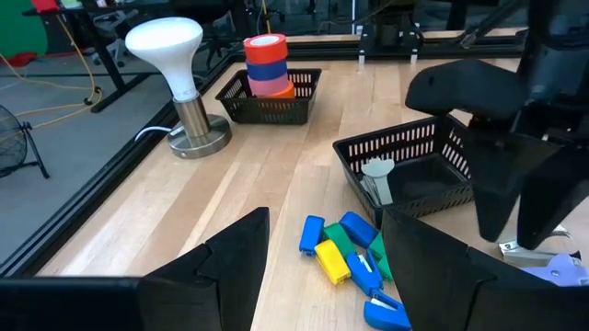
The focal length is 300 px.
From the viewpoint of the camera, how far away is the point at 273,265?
301mm

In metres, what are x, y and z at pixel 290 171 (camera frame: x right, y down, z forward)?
(-0.009, 0.003, 0.407)

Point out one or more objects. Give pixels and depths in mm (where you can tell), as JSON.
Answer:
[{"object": "black mesh basket", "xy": [415, 175]}, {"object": "pale staple remover", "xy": [377, 179], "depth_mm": 321}, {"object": "tape basket", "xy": [275, 92], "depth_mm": 467}]

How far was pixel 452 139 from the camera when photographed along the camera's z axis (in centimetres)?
37.3

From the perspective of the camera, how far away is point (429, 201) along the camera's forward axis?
30.4 centimetres

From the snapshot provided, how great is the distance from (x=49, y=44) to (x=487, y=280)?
5.75 metres

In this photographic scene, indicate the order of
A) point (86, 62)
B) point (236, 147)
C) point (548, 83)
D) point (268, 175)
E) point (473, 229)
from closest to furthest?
point (548, 83)
point (473, 229)
point (268, 175)
point (236, 147)
point (86, 62)

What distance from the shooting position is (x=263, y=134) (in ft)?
1.59

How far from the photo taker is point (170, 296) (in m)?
0.04

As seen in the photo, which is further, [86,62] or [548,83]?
[86,62]

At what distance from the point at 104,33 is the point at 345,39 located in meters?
3.89

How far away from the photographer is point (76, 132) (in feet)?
8.13

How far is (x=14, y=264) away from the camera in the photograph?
0.32m

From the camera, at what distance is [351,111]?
50.8cm

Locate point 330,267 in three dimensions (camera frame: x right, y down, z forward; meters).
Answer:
(0.031, 0.091, 0.276)

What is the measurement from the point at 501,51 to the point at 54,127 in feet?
10.64

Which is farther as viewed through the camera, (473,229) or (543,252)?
(473,229)

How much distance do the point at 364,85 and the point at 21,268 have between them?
0.57 meters
